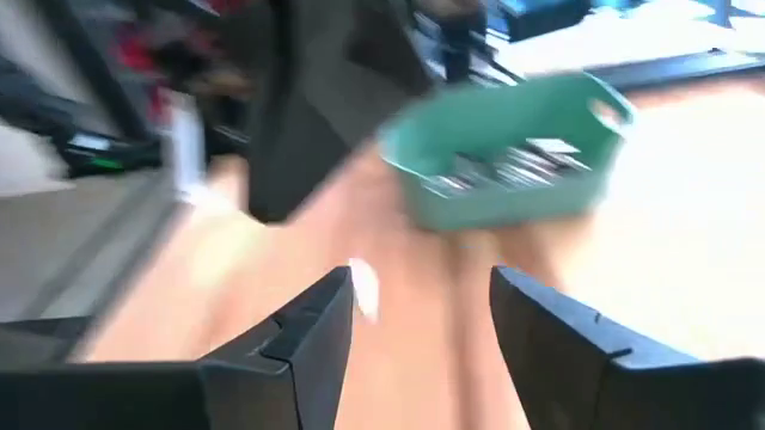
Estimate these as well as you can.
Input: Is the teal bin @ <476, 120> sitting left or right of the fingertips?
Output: right
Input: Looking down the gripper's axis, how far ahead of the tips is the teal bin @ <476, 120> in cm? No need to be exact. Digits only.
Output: 34
